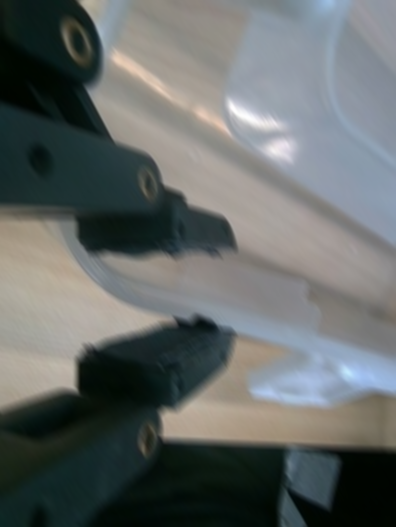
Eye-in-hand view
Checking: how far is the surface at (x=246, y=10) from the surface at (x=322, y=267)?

approx. 7.1 inches

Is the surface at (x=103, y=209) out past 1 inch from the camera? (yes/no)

yes

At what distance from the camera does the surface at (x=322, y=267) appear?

approx. 10.8 inches

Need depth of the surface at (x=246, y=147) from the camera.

approx. 8.8 inches

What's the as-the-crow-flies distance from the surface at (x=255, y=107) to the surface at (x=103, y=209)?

approx. 7.3 inches

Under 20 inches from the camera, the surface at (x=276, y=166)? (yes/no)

yes

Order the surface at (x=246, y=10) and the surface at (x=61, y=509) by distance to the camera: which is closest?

the surface at (x=61, y=509)

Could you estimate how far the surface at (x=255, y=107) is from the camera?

approx. 8.6 inches

